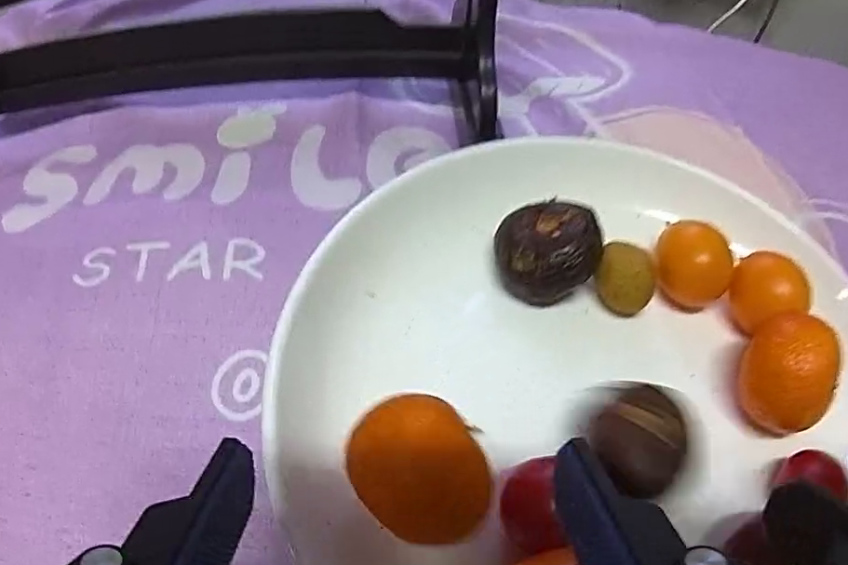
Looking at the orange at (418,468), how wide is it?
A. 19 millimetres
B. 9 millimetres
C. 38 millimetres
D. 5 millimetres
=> C. 38 millimetres
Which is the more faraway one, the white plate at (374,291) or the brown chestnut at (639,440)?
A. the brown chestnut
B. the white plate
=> B. the white plate
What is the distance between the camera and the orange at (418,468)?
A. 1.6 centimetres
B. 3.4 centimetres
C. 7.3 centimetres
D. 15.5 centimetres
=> D. 15.5 centimetres
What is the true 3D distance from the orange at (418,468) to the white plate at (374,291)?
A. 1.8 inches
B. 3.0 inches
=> B. 3.0 inches
